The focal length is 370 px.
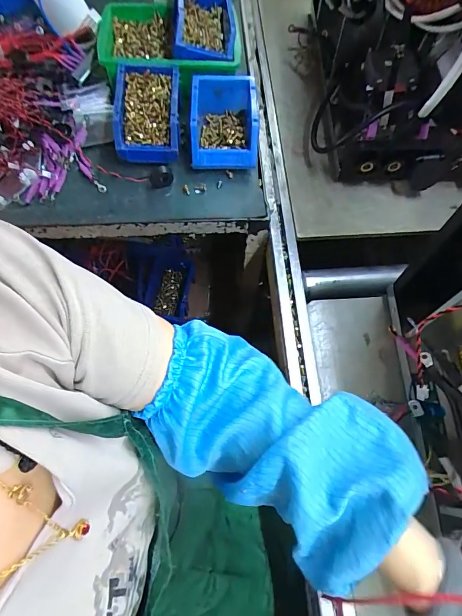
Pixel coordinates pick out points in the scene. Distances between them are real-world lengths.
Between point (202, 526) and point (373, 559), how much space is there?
32.3 cm

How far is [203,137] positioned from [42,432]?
22.82 inches

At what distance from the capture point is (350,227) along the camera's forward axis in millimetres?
623

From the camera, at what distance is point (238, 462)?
29.4 cm

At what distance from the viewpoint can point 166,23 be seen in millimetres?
714

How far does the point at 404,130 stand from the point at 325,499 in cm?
59.4

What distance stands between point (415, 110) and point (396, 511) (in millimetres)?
595

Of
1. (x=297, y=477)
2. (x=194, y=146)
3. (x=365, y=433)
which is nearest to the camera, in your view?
(x=297, y=477)

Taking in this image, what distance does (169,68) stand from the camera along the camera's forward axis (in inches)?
24.33

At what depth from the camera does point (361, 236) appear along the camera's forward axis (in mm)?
623

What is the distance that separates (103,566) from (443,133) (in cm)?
84.2

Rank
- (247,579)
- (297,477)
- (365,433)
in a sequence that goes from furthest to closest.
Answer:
(247,579)
(365,433)
(297,477)

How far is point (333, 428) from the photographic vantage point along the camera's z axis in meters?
0.272

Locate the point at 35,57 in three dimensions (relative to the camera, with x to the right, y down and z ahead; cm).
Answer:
(-35.1, -45.0, 65.8)

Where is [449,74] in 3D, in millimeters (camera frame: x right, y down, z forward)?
(303, -324, 510)

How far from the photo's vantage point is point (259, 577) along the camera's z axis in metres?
0.528

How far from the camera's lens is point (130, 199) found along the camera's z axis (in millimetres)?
613

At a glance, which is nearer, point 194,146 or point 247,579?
point 247,579

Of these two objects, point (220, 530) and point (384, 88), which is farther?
point (384, 88)

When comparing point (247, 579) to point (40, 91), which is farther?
point (40, 91)

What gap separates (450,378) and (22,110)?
0.714 meters

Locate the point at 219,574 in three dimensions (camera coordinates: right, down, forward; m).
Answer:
(-0.016, 0.359, 0.496)

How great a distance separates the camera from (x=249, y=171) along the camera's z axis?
621 millimetres
